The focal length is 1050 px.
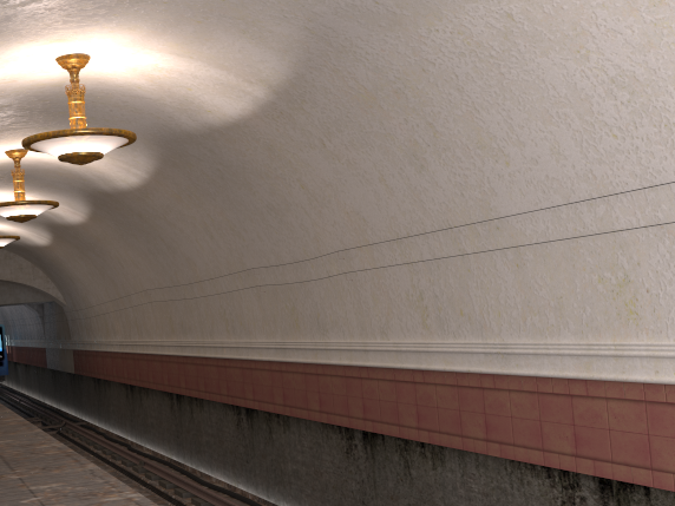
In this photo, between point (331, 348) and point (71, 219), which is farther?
point (71, 219)

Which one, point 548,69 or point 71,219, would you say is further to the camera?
point 71,219

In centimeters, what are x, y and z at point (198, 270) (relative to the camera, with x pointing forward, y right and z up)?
(1545, -206, -26)

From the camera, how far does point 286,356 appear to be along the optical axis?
42.2ft

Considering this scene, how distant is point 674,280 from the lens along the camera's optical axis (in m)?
6.52

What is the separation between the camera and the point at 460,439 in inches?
358

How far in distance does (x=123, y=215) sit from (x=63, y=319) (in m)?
14.3

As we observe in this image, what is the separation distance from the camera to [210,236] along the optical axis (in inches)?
555

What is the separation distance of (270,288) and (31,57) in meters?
4.99

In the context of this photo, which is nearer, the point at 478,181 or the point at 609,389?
the point at 609,389

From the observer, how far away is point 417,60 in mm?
7449

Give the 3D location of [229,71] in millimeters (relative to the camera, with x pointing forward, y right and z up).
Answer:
(9159, -947, 1590)

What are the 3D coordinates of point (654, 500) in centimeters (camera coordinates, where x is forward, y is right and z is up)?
(702, 207, -163)

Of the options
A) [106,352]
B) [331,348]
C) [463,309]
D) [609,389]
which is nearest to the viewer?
[609,389]

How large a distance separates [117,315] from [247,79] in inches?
542

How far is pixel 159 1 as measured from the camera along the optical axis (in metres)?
7.78

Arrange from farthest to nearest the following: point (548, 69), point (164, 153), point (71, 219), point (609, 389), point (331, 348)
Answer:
point (71, 219), point (164, 153), point (331, 348), point (609, 389), point (548, 69)

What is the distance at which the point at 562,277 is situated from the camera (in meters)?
7.53

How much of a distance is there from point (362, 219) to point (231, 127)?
5.61 ft

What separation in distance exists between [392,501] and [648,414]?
4.29 metres

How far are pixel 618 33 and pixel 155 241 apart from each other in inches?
453

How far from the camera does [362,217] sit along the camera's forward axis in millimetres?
9953

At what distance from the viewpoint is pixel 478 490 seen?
357 inches
